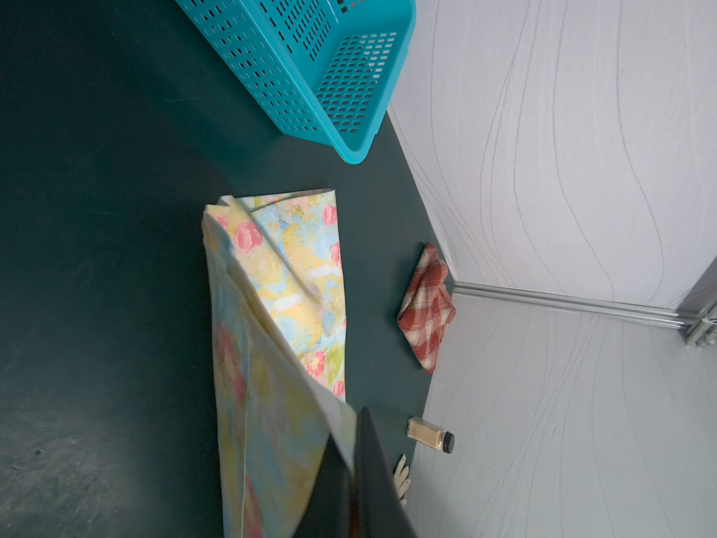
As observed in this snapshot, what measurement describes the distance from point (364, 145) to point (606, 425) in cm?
83.0

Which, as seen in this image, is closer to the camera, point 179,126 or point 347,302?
point 179,126

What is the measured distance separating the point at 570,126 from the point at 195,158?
543 millimetres

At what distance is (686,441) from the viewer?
0.659 meters

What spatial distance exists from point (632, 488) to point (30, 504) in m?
0.953

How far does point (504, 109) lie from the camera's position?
0.497m

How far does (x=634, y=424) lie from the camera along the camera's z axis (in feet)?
2.303

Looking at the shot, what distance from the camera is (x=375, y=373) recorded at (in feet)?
1.943

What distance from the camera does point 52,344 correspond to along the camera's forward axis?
0.209 metres

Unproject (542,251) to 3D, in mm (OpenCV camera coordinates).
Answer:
(441, -40, 738)

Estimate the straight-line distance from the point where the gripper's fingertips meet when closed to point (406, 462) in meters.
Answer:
0.781

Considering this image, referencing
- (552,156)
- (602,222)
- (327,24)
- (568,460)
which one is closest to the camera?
(327,24)

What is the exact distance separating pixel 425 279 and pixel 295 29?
1.656 feet

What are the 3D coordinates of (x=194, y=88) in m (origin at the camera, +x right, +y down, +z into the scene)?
(-0.153, -0.156, 0.271)

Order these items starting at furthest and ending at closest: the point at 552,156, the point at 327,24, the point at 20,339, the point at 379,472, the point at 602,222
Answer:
the point at 602,222, the point at 552,156, the point at 327,24, the point at 20,339, the point at 379,472

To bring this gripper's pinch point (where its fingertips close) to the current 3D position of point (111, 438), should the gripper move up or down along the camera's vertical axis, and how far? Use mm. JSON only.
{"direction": "down", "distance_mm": 82}

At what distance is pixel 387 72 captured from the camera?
14.21 inches

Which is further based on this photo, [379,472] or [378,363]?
[378,363]

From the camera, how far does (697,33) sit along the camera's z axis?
346 millimetres

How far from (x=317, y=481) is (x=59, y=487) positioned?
0.282 m

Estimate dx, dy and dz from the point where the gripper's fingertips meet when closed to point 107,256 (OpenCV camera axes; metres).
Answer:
(-0.194, -0.058, 0.135)

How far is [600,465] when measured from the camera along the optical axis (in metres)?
0.689

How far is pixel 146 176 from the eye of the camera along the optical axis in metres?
0.247

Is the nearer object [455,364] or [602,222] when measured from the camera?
[602,222]

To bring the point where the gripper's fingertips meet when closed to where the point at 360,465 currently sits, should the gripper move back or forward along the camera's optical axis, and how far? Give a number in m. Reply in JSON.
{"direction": "back", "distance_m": 0.024}

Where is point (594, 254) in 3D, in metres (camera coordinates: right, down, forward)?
(0.521, -0.031, 0.680)

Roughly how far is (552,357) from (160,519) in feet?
2.927
